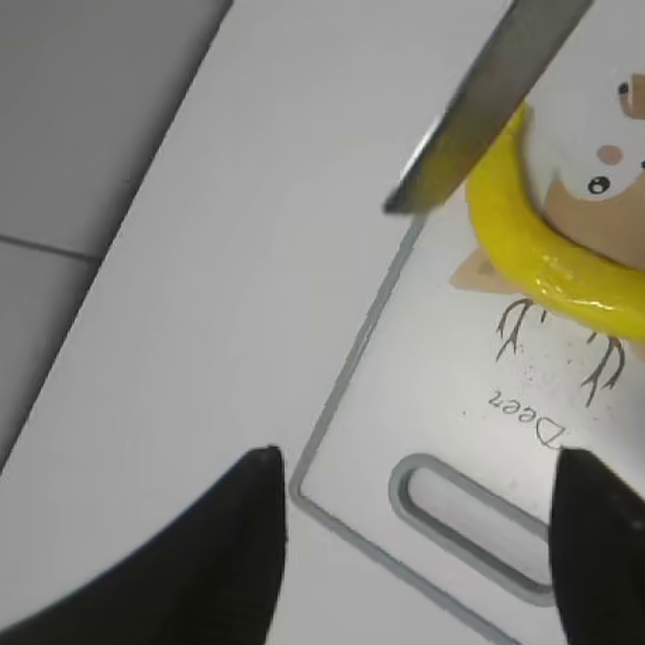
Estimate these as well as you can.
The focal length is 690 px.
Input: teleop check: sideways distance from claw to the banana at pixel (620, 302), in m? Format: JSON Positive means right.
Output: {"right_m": 0.100}
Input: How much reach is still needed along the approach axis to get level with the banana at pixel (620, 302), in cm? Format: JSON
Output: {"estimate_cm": 21.1}
